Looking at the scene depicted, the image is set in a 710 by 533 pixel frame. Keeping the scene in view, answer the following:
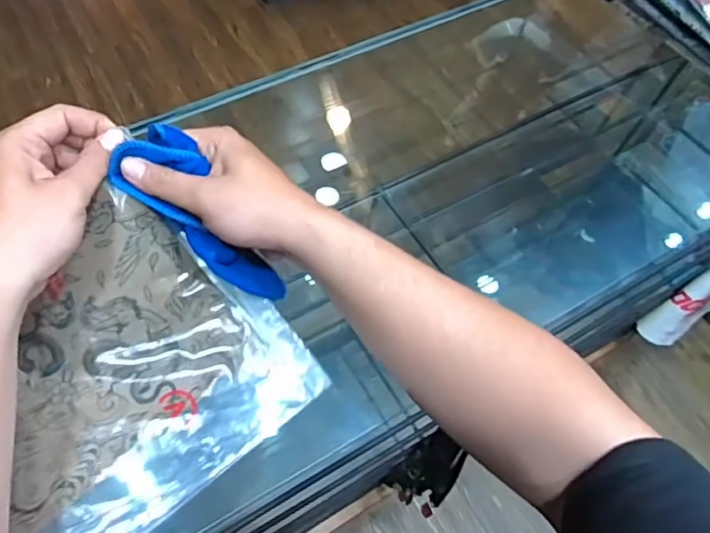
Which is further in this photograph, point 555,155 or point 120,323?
point 555,155

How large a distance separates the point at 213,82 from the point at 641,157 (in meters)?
1.63

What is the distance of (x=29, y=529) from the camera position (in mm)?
396

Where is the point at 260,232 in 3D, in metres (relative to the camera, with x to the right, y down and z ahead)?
(-0.070, -0.025, 0.408)

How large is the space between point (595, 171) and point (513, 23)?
0.49 metres

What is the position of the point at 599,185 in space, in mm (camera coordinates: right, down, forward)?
(699, -241, 1761)

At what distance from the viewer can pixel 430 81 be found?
2.46 metres

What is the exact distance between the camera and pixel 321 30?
8.808 feet

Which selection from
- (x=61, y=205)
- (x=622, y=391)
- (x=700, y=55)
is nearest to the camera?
(x=61, y=205)

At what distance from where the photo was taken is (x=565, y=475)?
0.39 m

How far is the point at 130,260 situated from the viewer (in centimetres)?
43.0

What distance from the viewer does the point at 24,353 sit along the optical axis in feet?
1.44

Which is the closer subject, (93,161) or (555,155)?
(93,161)

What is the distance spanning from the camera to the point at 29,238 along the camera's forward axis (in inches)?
13.33

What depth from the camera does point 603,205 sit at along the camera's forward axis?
5.879 feet

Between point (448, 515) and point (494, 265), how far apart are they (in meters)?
0.80

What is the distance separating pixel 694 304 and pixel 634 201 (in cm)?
31.8

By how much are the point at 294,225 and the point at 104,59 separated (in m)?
2.39

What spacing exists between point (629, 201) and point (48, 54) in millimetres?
2362

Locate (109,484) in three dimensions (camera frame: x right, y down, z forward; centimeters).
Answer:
(-18.6, 16.3, 42.1)

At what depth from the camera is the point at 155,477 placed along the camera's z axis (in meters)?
0.43

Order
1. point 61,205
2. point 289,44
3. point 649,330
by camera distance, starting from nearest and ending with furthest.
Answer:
point 61,205
point 649,330
point 289,44

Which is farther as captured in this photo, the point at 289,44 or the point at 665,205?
the point at 289,44
